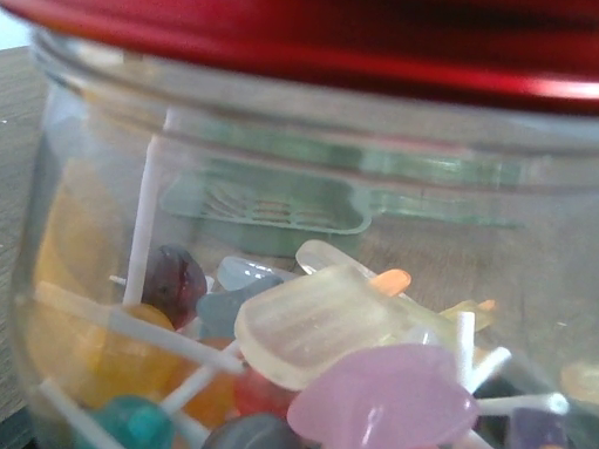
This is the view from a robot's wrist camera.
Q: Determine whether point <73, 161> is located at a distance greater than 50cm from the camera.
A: Nope
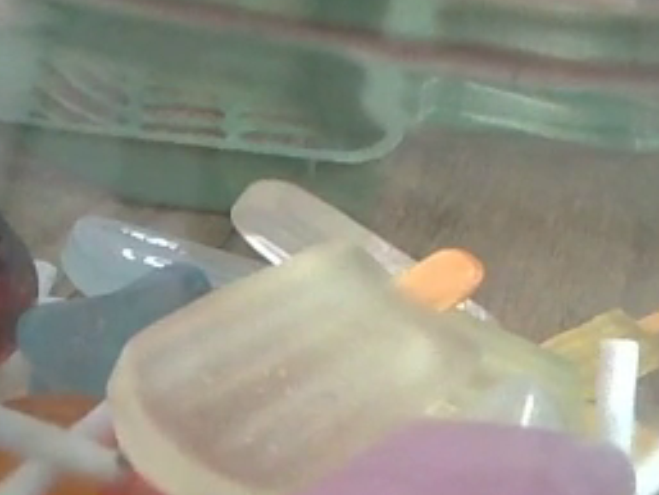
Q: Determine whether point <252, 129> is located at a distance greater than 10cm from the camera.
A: Yep
